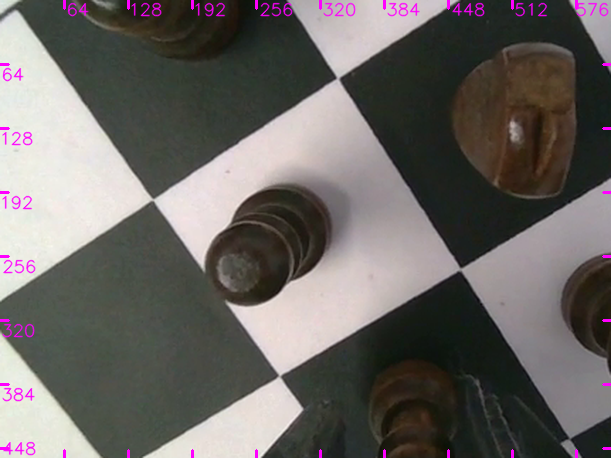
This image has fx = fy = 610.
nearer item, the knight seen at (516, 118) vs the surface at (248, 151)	knight seen at (516, 118)
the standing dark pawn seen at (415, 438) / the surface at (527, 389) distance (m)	0.028
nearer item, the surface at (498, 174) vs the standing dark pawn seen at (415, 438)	surface at (498, 174)
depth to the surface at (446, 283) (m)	0.100
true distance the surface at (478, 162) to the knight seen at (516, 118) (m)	0.014
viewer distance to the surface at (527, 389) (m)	0.102
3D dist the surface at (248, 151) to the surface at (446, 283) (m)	0.039
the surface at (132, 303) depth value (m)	0.111
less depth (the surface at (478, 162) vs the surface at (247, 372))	surface at (478, 162)
